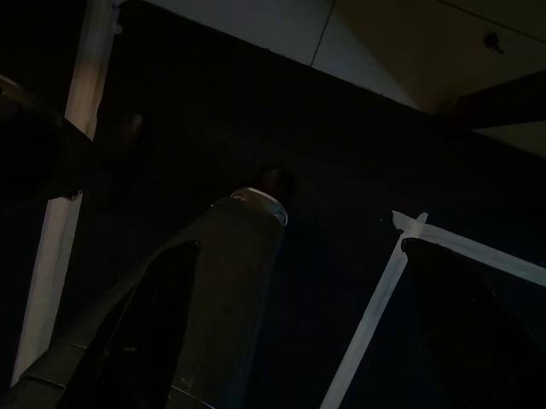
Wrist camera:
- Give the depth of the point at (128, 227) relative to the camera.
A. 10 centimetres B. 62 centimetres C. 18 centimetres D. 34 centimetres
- B
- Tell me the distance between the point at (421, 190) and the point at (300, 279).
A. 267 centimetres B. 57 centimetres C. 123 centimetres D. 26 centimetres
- D
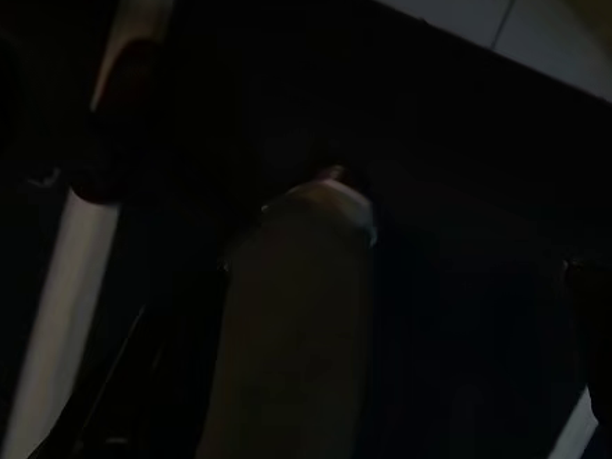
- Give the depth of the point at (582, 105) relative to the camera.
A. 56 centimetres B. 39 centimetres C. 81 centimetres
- A
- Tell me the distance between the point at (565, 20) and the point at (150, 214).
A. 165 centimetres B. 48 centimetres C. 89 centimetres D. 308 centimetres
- B
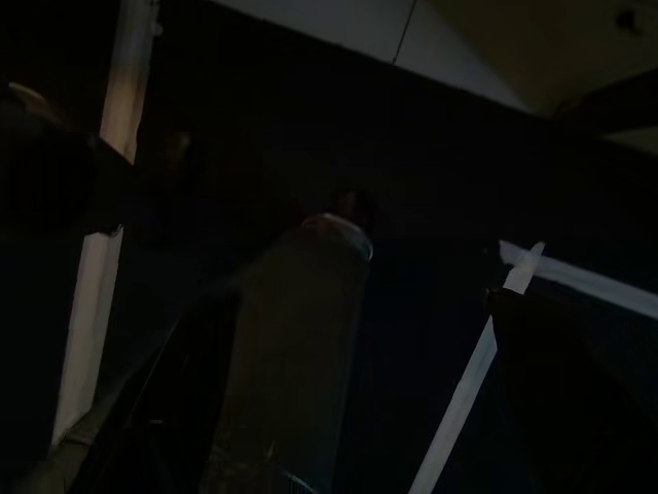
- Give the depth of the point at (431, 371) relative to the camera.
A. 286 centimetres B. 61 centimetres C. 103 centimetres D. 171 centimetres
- B
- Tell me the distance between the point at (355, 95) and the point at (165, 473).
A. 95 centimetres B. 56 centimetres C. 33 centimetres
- B
